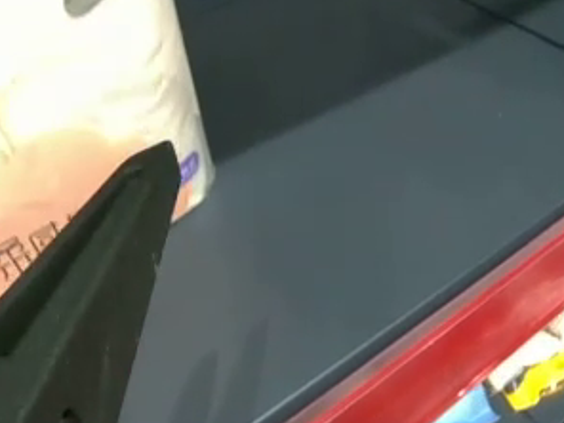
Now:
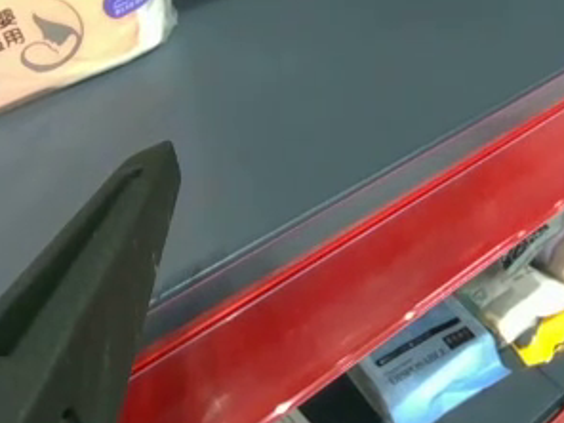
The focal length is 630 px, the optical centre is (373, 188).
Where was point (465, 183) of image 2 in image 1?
[450, 335]
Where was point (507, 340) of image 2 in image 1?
[497, 387]
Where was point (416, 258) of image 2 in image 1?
[411, 396]
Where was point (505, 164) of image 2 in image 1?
[482, 314]
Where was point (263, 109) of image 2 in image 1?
[291, 268]
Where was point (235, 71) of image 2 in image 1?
[266, 228]
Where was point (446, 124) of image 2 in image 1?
[435, 285]
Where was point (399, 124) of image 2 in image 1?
[398, 285]
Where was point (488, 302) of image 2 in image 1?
hidden
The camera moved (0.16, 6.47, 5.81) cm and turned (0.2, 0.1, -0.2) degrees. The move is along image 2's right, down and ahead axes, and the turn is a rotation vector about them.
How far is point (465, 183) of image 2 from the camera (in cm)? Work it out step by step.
Same point in image 1: (450, 335)
Lens distortion: small
Corrected for the turn = (450, 335) rotated by (-0.2, -0.1, 0.2) degrees = (448, 338)
Shift in y = 338 - 183 = 155 px
Pixels from centre = 338 - 188 = 150 px
Depth = (focal length × move down - pixels from centre × move ahead) / shift = (630 × 6.47 - 150 × 5.81) / 155 = (4076.1 - 871.5) / 155 = 3204.6 / 155 = 20.7 cm
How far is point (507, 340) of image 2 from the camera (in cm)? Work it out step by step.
Same point in image 1: (497, 387)
Lens distortion: small
Corrected for the turn = (497, 387) rotated by (-0.2, -0.1, 0.2) degrees = (495, 390)
Shift in y = 390 - 340 = 50 px
Pixels from centre = 390 - 188 = 202 px
Depth = (focal length × move down - pixels from centre × move ahead) / shift = (630 × 6.47 - 202 × 5.81) / 50 = (4076.1 - 1173.62) / 50 = 2902.48 / 50 = 58.0 cm
